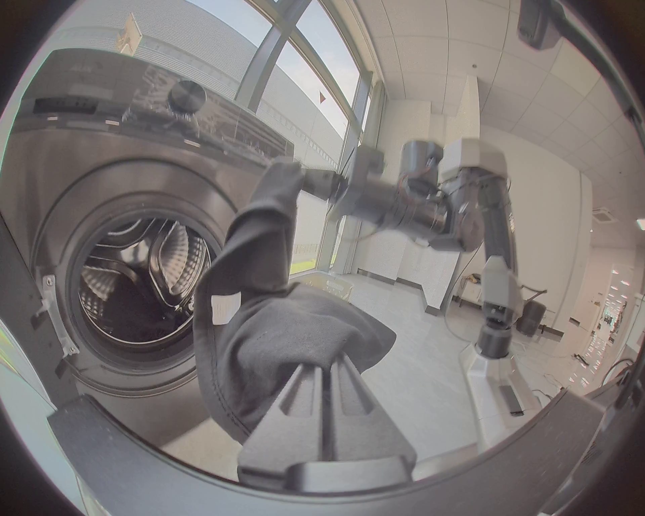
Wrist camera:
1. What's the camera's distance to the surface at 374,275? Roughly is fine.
258 centimeters
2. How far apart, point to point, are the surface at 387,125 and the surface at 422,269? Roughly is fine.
231 centimeters
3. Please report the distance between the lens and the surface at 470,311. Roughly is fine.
197 centimeters
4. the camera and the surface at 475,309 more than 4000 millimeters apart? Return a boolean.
false
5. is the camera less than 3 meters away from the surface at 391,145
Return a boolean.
true
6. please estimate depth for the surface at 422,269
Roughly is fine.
247 centimeters
